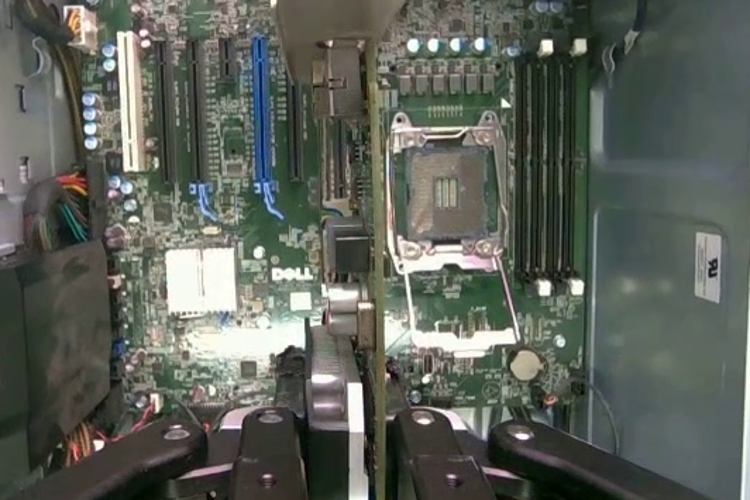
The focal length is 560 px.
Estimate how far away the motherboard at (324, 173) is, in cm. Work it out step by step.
True size ≈ 30.3 cm
Edges: (108, 183), (585, 161)
Size in pixels = √((585 − 108)² + (183 − 161)²) = 478 px
Distance from the camera = focal length × true size ÷ size in pixels = 560 × 30.3 ÷ 478 = 35.5 cm
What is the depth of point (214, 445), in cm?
10.2
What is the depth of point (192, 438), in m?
0.097
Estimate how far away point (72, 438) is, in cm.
30.1
